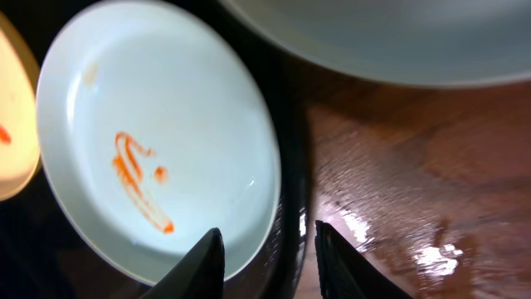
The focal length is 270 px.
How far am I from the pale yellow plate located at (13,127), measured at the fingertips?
0.254 m
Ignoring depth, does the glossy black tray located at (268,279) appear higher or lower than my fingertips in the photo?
lower
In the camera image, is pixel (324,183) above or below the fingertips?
above
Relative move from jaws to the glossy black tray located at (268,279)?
0.003 m right, then 0.083 m down, then 0.055 m forward
